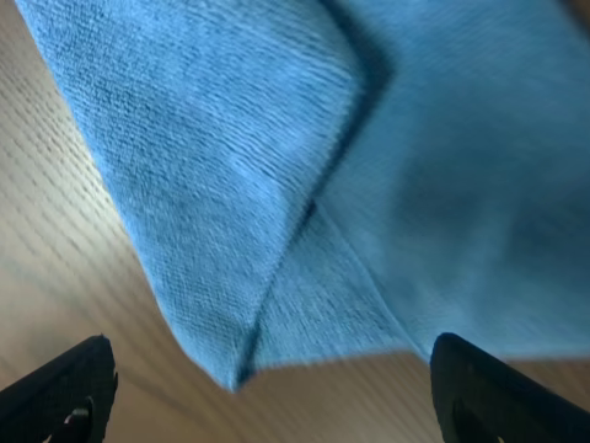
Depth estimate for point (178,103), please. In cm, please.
13.7 cm.
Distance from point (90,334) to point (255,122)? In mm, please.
144 mm.
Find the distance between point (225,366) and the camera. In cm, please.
18.5 cm.
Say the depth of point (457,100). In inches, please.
5.1 in.
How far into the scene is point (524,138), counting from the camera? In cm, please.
13.0 cm.
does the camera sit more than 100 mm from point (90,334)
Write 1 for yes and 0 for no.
1
